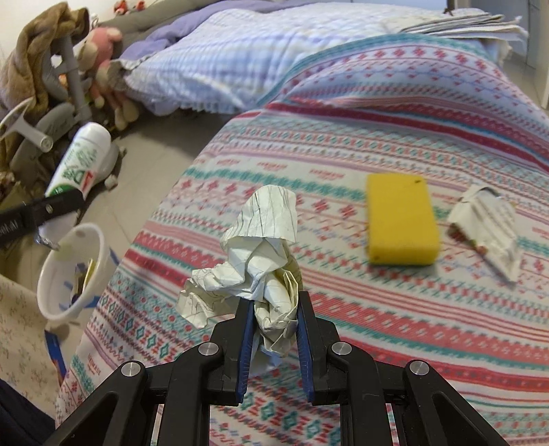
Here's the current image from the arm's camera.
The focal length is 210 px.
Between the yellow sponge at <401, 219> and the spot at pixel <200, 356>, what's closest to the camera?

spot at pixel <200, 356>

Measure how far the yellow sponge at <401, 219> and the spot at pixel <200, 356> are from each other. [cm] Leave out the unit.

17.5

What's the depth to the spot at pixel <417, 174> in cm? Leave out the unit.

23.9

Please determine how far apart the spot at pixel <170, 36> and the spot at pixel <417, 174> are. [cm] Leave out the unit.

145.0

From this vantage point, how far off is the spot at pixel <247, 253> in cm? Leave out the unit.

10.7

Distance of the spot at pixel <294, 95> from camera < 10 cm? Answer yes or no.

No.

Are the camera and the spot at pixel <170, 36> separated by more than 60 cm? Answer yes or no.

Yes.

